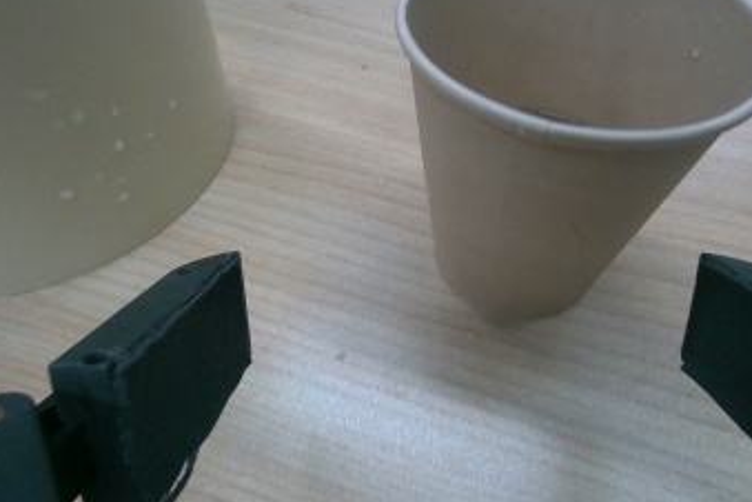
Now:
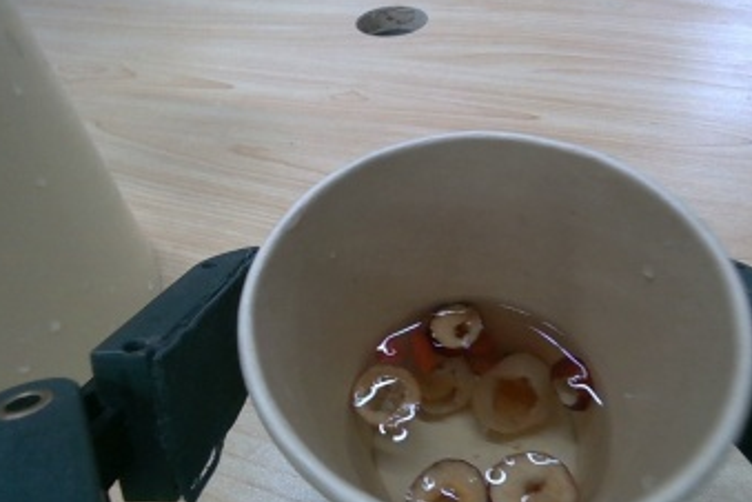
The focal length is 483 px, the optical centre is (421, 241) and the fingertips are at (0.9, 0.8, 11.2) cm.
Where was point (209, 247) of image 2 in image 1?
[274, 84]
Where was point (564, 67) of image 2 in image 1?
out of view
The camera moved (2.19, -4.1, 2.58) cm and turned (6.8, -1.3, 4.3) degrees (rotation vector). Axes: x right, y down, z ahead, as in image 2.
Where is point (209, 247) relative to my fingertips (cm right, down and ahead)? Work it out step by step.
In image 1: (274, 84)
Lens distortion: small
Without the rotation = (274, 84) rotated by (-6.8, 1.3, -4.3) degrees = (281, 157)
Shift in y = 157 − 247 = -90 px
Pixels from centre = 157 − 241 = -84 px
Depth = (focal length × move down − pixels from centre × move ahead) ÷ shift = (483 × (-4.1) − (-84) × 2.58) ÷ (-90) = (-1980.3 − (-216.72)) ÷ (-90) = -1763.58 ÷ (-90) = 19.6 cm
Right of the camera = (x − centre x) × depth ÷ focal length = (209 − 421) × 19.6 ÷ 483 = -8.6 cm
Down from the camera = (y − centre y) × depth ÷ focal length = (247 − 241) × 19.6 ÷ 483 = 0.2 cm
Offset = (right, down, depth) − fingertips = (-8.6, 0.2, 19.6) − (0.9, 0.8, 11.2) = (-9.5, -0.6, 8.4) cm
Is that point where the fingertips would close? no
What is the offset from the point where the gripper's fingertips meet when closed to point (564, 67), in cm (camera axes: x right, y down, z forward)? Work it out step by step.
In image 1: out of view, so can't triangulate
Depth by eye ≈ 27.6 cm
Right of the camera = (x − centre x) × depth ÷ focal length = (564 − 421) × 27.6 ÷ 483 = 8.2 cm
Down from the camera = (y − centre y) × depth ÷ focal length = (67 − 241) × 27.6 ÷ 483 = -9.9 cm
Offset = (right, down, depth) − fingertips = (8.2, -9.9, 27.6) − (0.9, 0.8, 11.2) = (7.3, -10.7, 16.4) cm
Is that point where the fingertips would close? no
